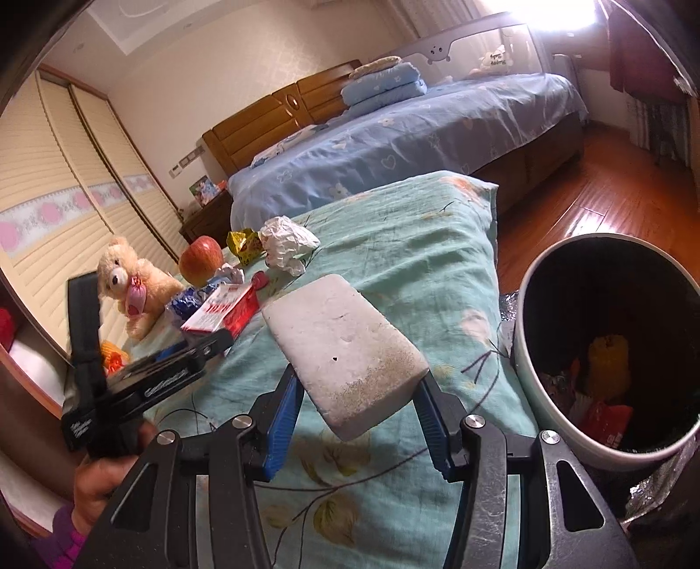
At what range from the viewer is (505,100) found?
0.632 metres

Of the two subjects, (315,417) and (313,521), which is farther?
(315,417)

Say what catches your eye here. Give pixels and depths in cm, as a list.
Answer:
- white bin [525, 350]: 14.1 cm
- white foam block [346, 346]: 11.2 cm
- blue bed [416, 140]: 57.7 cm

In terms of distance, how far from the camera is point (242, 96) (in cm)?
181.4

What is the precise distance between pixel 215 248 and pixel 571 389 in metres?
0.566

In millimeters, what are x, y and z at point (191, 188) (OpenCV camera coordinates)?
(-1403, -957, 1855)

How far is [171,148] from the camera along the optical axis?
1755 mm

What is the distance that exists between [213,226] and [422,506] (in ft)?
7.696

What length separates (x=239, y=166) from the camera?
2056 millimetres

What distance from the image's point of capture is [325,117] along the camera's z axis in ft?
7.094

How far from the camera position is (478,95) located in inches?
24.60

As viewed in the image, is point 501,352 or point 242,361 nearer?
point 501,352

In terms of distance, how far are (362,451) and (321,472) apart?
1.13 inches

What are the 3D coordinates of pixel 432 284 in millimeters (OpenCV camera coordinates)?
(57, -12, 193)

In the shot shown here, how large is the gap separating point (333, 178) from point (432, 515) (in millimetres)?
594

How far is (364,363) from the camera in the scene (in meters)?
0.105

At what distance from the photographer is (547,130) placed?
734mm

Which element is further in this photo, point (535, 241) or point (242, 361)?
point (535, 241)
